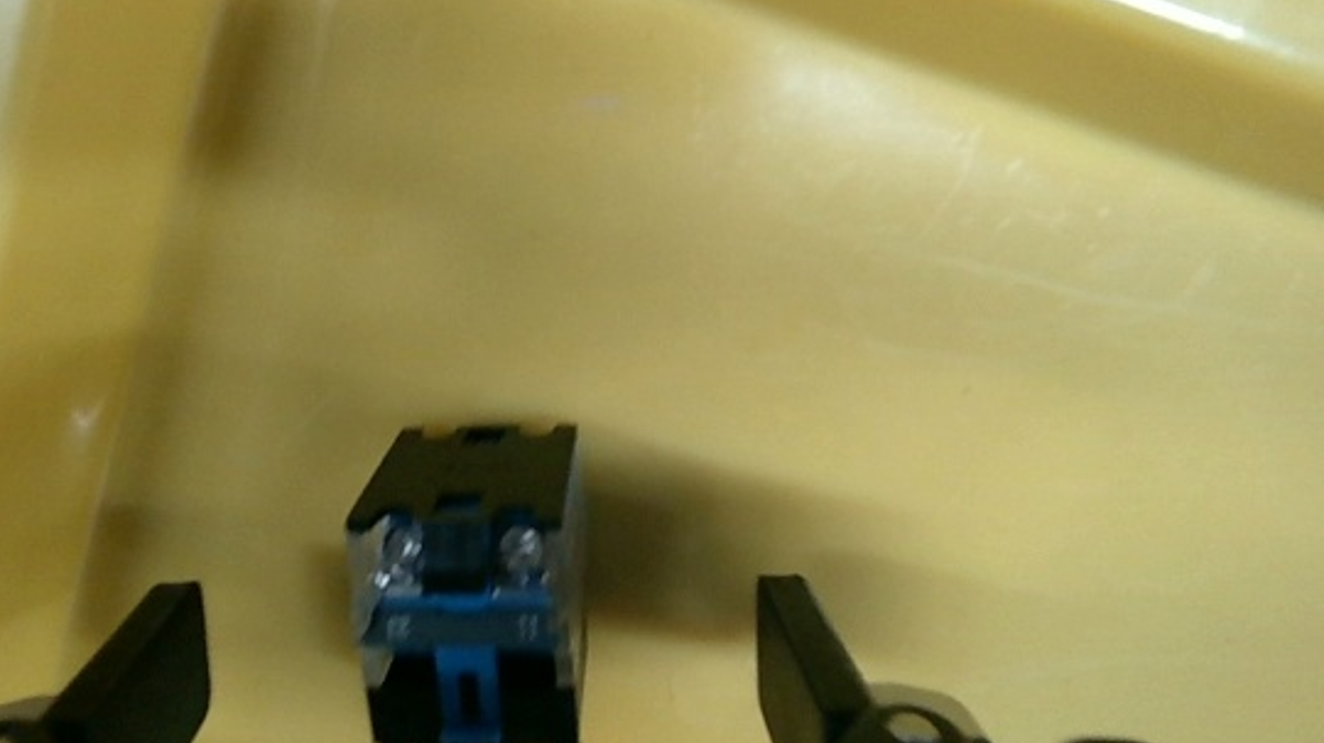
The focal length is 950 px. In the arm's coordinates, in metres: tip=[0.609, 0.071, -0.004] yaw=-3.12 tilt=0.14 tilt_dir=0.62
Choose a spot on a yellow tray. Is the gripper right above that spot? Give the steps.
Yellow tray: at (449, 42)
Spot straight below the gripper: (482, 599)
Offset right in the picture ≈ -0.002 m
Offset up in the picture ≈ 0.094 m
Picture right, in the arm's axes = (cos(yaw), sin(yaw)) = (cos(-3.12), sin(-3.12)) = (-1.000, -0.022)
Picture up, in the arm's axes = (-sin(yaw), cos(yaw)) = (0.022, -1.000)
Move = offset right × picture right + offset up × picture up = -0.002 × (-1.000, -0.022) + 0.094 × (0.022, -1.000) = (0.004, -0.094) m
New position = tip + move = (0.609, 0.071) + (0.004, -0.094) = (0.613, -0.023) m
Distance to move = √(0.004² + (-0.094)²) = 0.094 m
Lined up (within 0.02 m)? 0.094 ≥ 0.02, so no
